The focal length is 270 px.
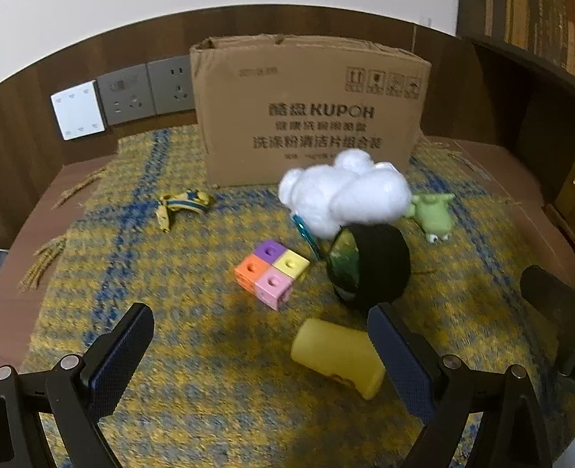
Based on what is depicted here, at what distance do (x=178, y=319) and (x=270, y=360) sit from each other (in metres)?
0.072

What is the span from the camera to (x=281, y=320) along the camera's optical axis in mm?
185

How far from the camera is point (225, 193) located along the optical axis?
11.10 inches

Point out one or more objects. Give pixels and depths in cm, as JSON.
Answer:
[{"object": "yellow cup", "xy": [336, 356], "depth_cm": 14.0}]

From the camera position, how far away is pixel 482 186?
0.344 meters

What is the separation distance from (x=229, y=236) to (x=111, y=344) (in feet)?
0.568

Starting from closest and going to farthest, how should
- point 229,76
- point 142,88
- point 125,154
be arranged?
point 229,76
point 142,88
point 125,154

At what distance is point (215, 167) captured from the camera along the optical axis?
0.882 ft

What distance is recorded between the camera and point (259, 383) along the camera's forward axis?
152mm

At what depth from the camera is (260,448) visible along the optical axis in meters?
0.122

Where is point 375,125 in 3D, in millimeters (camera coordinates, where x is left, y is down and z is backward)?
(-92, -109, -253)

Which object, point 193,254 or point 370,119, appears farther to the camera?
point 370,119

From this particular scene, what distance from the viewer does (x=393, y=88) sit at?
22.4cm

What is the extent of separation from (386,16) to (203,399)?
21.60 inches

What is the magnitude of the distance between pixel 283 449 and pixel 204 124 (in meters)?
0.265

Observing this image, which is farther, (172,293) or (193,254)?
(193,254)

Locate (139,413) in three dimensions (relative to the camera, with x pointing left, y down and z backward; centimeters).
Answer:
(9.0, 11.5, -12.6)

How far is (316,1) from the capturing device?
305mm
